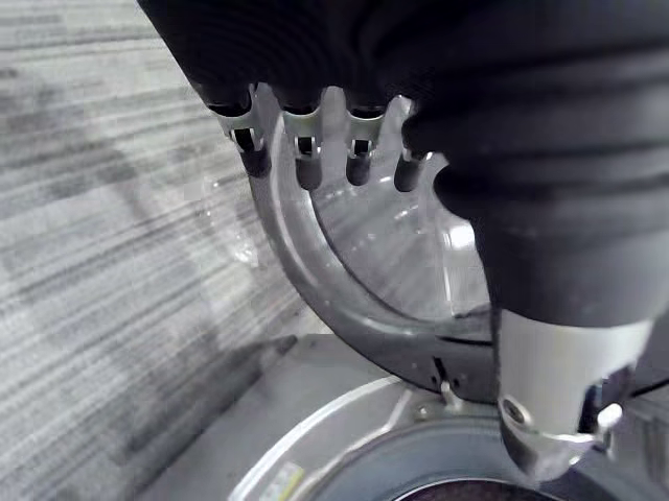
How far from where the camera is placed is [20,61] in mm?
396

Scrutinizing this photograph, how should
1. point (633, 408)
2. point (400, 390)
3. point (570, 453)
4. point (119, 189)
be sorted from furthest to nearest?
point (119, 189), point (400, 390), point (633, 408), point (570, 453)

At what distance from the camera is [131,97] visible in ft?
1.581

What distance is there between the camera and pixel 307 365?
0.479 m

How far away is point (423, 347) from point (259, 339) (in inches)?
13.25

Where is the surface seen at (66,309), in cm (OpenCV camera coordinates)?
(-33.8, 6.2, 38.3)

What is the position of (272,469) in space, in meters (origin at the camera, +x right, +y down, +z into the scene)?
(-0.074, 0.222, 0.331)

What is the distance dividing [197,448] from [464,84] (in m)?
0.532

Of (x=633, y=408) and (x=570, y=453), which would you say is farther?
(x=633, y=408)

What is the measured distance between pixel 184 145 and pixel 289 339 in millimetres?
383

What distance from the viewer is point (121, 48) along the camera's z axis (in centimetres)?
48.4

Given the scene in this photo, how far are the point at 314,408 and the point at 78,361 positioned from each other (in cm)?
29.2

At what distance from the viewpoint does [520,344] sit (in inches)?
3.78

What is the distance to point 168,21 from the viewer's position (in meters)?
0.065

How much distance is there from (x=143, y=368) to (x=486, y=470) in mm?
424

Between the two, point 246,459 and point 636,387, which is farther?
point 246,459

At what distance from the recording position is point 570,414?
107mm

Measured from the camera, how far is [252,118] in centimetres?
12.4

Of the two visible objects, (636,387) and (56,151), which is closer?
(636,387)

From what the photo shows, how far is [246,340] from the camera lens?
53.2 centimetres

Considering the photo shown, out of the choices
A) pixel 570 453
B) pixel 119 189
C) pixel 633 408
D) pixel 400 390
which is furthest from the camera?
pixel 119 189

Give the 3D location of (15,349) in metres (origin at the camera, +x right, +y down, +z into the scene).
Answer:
(-0.365, 0.101, 0.345)

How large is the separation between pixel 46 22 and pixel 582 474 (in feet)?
2.521
